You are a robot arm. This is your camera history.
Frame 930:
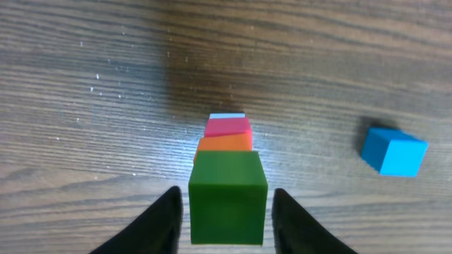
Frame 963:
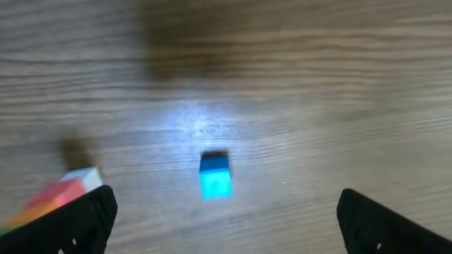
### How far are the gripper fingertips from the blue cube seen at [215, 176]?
11.5 cm

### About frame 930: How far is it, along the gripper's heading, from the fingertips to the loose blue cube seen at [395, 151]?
6.3 cm

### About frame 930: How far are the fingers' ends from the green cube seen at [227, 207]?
1.6 cm

